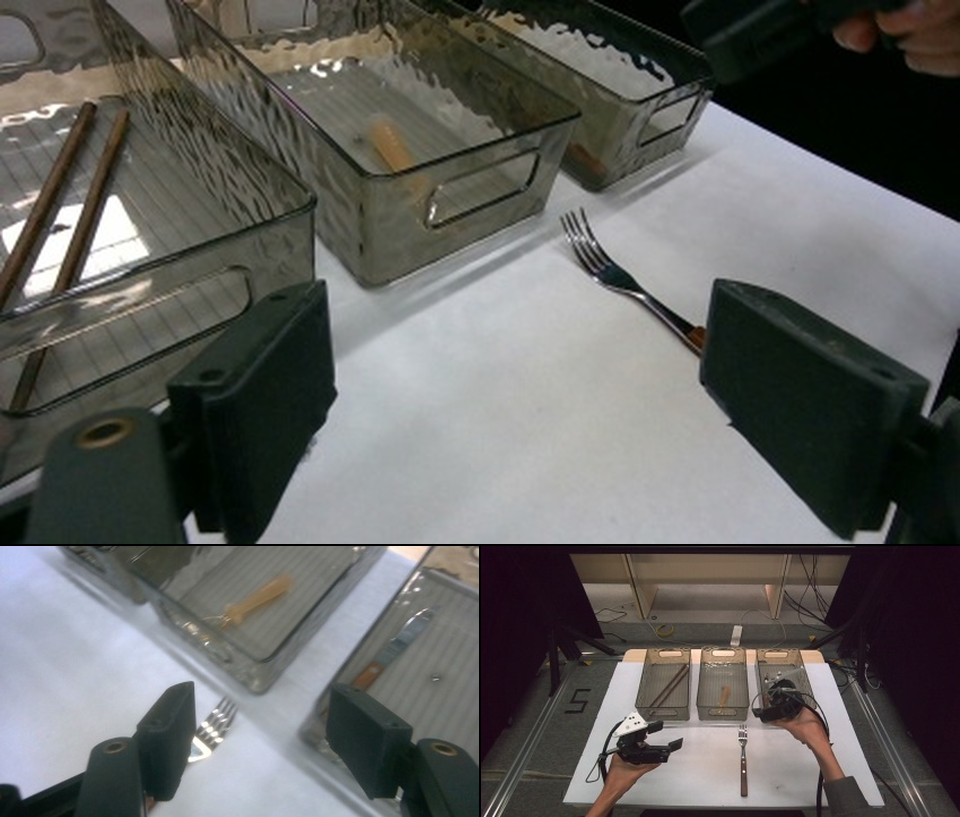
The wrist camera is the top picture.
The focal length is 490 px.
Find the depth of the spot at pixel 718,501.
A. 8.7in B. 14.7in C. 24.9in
A

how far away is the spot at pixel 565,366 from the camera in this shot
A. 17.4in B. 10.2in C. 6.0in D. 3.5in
B

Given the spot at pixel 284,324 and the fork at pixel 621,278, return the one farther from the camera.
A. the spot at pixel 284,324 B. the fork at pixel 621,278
B

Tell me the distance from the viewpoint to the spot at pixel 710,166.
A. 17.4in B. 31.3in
A

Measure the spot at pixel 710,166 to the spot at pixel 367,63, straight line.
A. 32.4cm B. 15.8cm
A

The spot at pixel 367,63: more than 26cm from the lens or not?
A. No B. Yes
B

